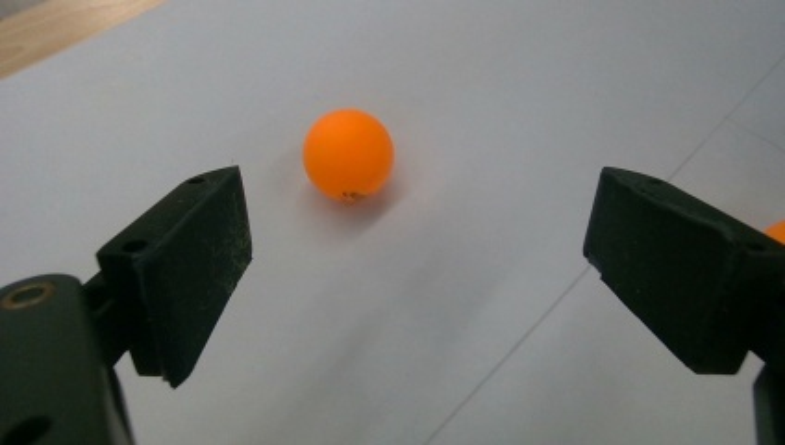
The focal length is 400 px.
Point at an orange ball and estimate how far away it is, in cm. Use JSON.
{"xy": [347, 149], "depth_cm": 16.3}
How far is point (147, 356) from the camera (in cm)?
6.9
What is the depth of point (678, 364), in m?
0.15
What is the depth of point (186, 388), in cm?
15.2
